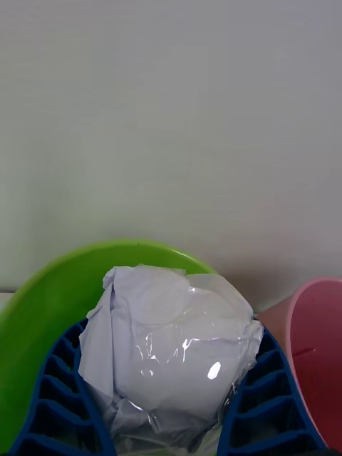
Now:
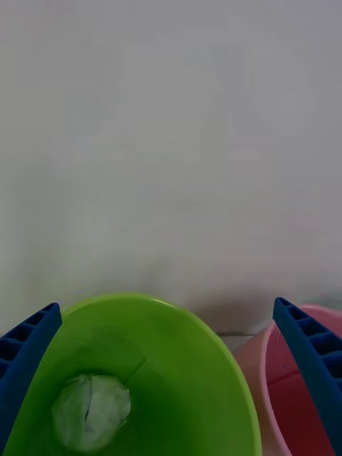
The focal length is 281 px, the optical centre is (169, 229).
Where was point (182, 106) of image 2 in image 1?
[229, 28]
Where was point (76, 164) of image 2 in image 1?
[101, 93]
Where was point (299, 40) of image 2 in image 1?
out of view
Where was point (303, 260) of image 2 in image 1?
[328, 235]
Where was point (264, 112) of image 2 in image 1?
[322, 46]
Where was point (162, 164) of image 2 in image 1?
[196, 103]
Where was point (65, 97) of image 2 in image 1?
[97, 2]
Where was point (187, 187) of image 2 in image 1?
[220, 133]
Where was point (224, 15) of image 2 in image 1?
out of view
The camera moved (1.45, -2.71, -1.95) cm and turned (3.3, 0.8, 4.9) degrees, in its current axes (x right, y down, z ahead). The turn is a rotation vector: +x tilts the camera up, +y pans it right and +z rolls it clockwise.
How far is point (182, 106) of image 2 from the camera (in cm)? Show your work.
In image 1: (229, 28)
Lens distortion: small
Corrected for the turn = (229, 28) rotated by (-3.3, -0.8, -4.9) degrees = (207, 48)
Disparity in y = 48 - 106 = -58 px
Pixels from centre = 48 - 229 = -181 px
Depth = (focal length * move down - pixels from centre * move ahead) / disparity = (281 * (-2.71) - (-181) * (-1.95)) / (-58) = (-761.51 - 352.95) / (-58) = -1114.46 / (-58) = 19.2 cm
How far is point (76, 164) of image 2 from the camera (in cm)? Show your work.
In image 1: (101, 93)
Lens distortion: small
Corrected for the turn = (101, 93) rotated by (-3.3, -0.8, -4.9) degrees = (88, 118)
Disparity in y = 118 - 164 = -46 px
Pixels from centre = 118 - 229 = -111 px
Depth = (focal length * move down - pixels from centre * move ahead) / disparity = (281 * (-2.71) - (-111) * (-1.95)) / (-46) = (-761.51 - 216.45) / (-46) = -977.96 / (-46) = 21.3 cm
